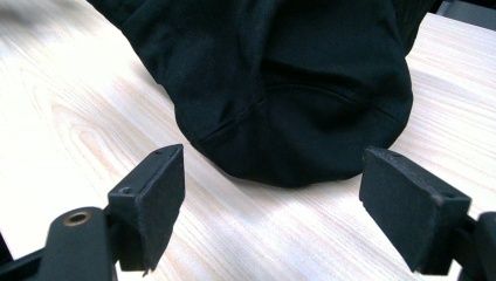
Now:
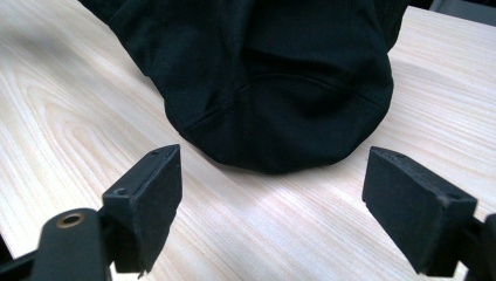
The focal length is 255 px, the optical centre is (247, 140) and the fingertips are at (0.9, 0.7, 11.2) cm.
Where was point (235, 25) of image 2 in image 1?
[255, 35]
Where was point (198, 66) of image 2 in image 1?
[212, 75]
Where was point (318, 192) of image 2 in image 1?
[332, 208]
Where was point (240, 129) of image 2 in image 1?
[255, 142]
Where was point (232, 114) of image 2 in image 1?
[247, 126]
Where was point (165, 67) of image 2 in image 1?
[179, 75]
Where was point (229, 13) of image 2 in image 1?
[250, 23]
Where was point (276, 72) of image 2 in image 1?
[294, 83]
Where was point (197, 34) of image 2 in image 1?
[213, 42]
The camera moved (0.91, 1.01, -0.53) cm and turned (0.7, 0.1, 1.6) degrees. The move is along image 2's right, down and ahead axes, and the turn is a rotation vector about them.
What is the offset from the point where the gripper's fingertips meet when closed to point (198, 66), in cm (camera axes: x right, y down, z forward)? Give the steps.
Same point in image 1: (212, 75)
Lens distortion: small
Corrected for the turn = (212, 75) rotated by (-0.7, -0.1, -1.6) degrees = (210, 79)
Parallax in y = 79 - 66 = 13 px
Pixels from centre = 79 - 140 = -61 px
Depth = (focal length * move down - pixels from centre * move ahead) / parallax = (255 * 1.01 - (-61) * (-0.53)) / 13 = (257.55 - 32.33) / 13 = 225.22 / 13 = 17.3 cm
Right of the camera = (x - centre x) * depth / focal length = (198 - 247) * 17.3 / 255 = -3.3 cm
Down from the camera = (y - centre y) * depth / focal length = (66 - 140) * 17.3 / 255 = -5.0 cm
From the fingertips = (right, down, depth) - fingertips = (-3.3, -5.0, 17.3) - (0.9, 0.7, 11.2) = (-4.2, -5.7, 6.1) cm
Between the fingers? no
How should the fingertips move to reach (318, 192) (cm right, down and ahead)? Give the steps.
Same point in image 1: (332, 208)
Lens distortion: small
Corrected for the turn = (332, 208) rotated by (-0.7, -0.1, -1.6) degrees = (334, 209)
Parallax in y = 209 - 192 = 17 px
Pixels from centre = 209 - 140 = 69 px
Depth = (focal length * move down - pixels from centre * move ahead) / parallax = (255 * 1.01 - 69 * (-0.53)) / 17 = (257.55 - (-36.57)) / 17 = 294.12 / 17 = 17.3 cm
Right of the camera = (x - centre x) * depth / focal length = (318 - 247) * 17.3 / 255 = 4.8 cm
Down from the camera = (y - centre y) * depth / focal length = (192 - 140) * 17.3 / 255 = 3.5 cm
From the fingertips = (right, down, depth) - fingertips = (4.8, 3.5, 17.3) - (0.9, 0.7, 11.2) = (3.9, 2.8, 6.1) cm
Between the fingers? no
